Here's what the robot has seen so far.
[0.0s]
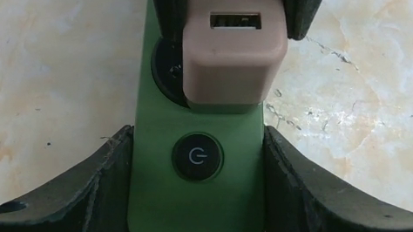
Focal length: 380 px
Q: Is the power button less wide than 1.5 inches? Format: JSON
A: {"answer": true}
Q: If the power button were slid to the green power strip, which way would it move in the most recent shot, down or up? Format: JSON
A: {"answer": "down"}
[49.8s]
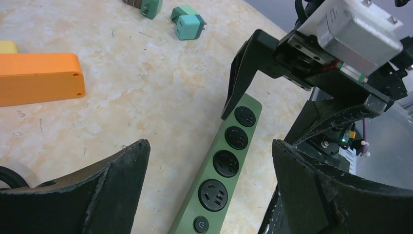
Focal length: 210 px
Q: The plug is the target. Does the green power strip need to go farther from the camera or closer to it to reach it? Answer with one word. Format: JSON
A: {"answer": "farther"}
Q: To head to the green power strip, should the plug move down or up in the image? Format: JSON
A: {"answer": "down"}
